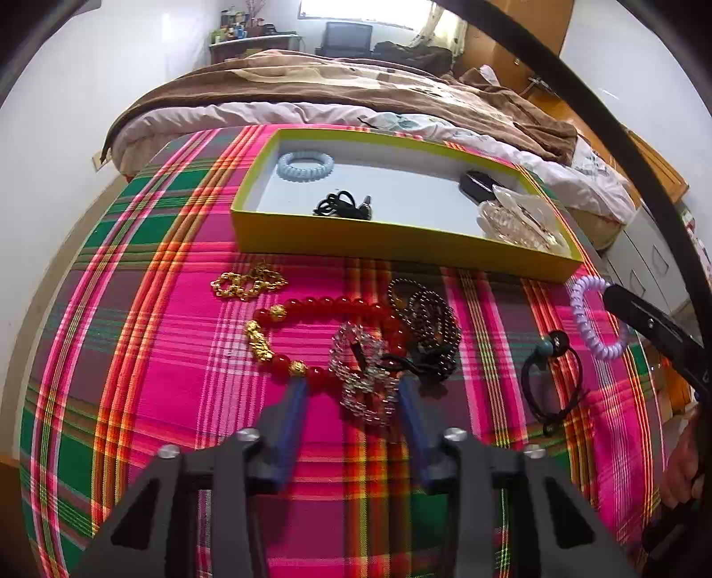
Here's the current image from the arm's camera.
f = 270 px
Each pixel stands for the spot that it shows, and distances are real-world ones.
How far is it from point (151, 337) over to point (535, 404)? Tell me briefly. Around 23.4cm, point to point.
Roughly how far is point (252, 99) from point (457, 201) in the actual scene? Tell me briefly. Roughly 60.0cm in a straight line.
I'm checking: point (151, 337) further than 20cm from the camera? No
How far does point (298, 278) lie from the point of view of this shot? Answer in a sentence. It's roughly 16.4cm from the lens.
Identify whichever of point (476, 221) and point (252, 99) lies farther from the camera. Answer in a sentence. It's point (252, 99).
